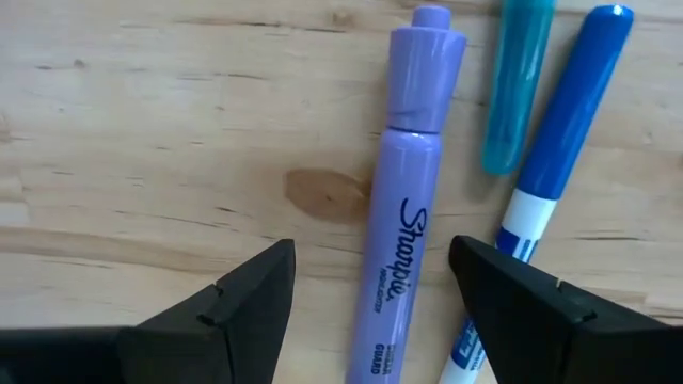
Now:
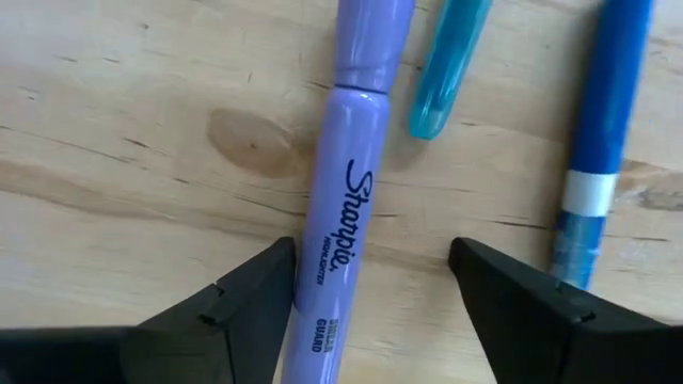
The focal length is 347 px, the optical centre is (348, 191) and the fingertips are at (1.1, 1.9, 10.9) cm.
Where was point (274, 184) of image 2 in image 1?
[353, 229]
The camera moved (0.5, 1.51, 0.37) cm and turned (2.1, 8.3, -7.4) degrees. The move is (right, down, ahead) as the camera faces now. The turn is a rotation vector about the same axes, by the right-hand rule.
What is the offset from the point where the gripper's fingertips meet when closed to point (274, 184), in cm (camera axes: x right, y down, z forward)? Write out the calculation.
Same point in image 1: (353, 229)
Lens distortion: small
With the camera's turn undone = (353, 229) rotated by (-2.1, -8.3, 7.4) degrees = (297, 239)
Shift in y = 239 − 184 = 55 px
Pixels from centre = 239 − 191 = 48 px
Depth = (focal length × move down − pixels from centre × move ahead) ÷ shift = (347 × 1.51 − 48 × 0.37) ÷ 55 = (523.97 − 17.76) ÷ 55 = 506.21 ÷ 55 = 9.2 cm
Right of the camera = (x − centre x) × depth ÷ focal length = (274 − 348) × 9.2 ÷ 347 = -2.0 cm
Down from the camera = (y − centre y) × depth ÷ focal length = (184 − 191) × 9.2 ÷ 347 = -0.2 cm
Offset = (right, down, depth) − fingertips = (-2.0, -0.2, 9.2) − (1.1, 1.9, 10.9) = (-3.1, -2.1, -1.7) cm
If I closed now, would that point be between the fingertips? no
